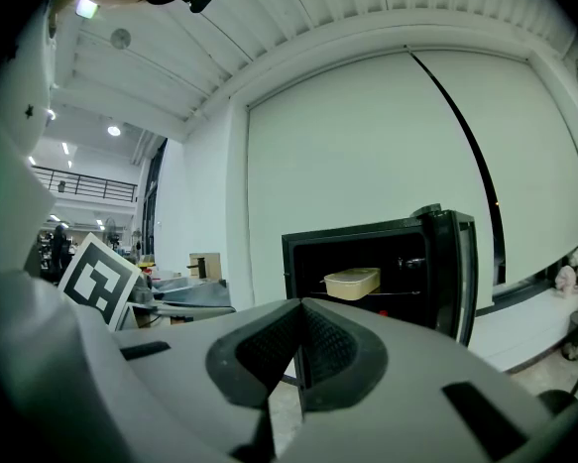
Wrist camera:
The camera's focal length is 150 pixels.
Input: Okay, pixel (202,156) versus pixel (413,116): which one's closer to the camera?
Output: Pixel (413,116).
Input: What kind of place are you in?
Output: A large, white indoor workspace
Input: How much distance separates the camera from the container seen at (352,283)? Round it. Don't use digits.
Output: Thirty-three centimetres.
Input: closer one? pixel (397,174) / pixel (326,293)
Output: Pixel (326,293).
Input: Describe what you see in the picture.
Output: Your gripper's fingers point toward a black oven-like appliance with its door open and a pale yellow container inside, in a large white room with a black-and-white square marker off to the left.
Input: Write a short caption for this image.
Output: A gripper faces an open black oven with a pale yellow container inside.
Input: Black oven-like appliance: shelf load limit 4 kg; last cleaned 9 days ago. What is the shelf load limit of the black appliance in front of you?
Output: 4 kg
